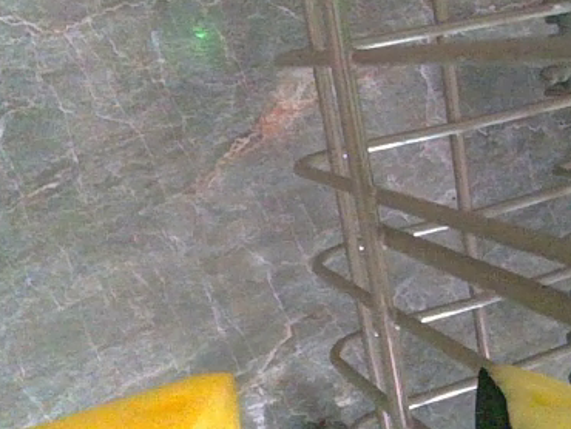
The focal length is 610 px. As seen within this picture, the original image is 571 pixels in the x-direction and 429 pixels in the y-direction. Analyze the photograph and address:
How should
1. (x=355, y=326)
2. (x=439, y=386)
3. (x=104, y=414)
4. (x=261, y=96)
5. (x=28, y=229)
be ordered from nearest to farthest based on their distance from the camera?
(x=104, y=414), (x=28, y=229), (x=261, y=96), (x=355, y=326), (x=439, y=386)

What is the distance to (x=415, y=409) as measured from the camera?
9.79 inches

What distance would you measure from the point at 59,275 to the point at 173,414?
11.5 centimetres

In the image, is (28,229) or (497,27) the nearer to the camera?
(28,229)

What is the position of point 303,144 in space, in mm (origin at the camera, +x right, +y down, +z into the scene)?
(6, -24, 207)

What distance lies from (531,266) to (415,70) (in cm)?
10.6

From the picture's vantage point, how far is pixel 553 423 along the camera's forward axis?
70mm

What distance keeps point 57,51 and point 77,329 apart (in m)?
0.080

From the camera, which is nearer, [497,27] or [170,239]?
[170,239]

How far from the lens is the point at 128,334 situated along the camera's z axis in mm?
194

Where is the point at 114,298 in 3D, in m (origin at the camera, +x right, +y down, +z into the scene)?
(-0.051, 0.025, 0.191)

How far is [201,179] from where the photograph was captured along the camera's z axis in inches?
7.67

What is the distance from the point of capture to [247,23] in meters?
0.191

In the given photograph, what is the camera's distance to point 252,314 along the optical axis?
21.0cm

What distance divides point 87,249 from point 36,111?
42 mm

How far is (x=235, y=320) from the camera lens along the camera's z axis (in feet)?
0.683

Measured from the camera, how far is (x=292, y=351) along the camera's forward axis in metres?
0.219

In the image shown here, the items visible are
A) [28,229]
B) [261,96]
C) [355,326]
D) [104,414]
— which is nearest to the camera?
[104,414]

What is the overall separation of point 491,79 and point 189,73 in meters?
0.122

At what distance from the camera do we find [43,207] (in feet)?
0.584

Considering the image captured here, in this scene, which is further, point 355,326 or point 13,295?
point 355,326

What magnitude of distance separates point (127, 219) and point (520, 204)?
14.8 centimetres

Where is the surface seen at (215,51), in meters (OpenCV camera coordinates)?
(-0.022, -0.051, 0.189)
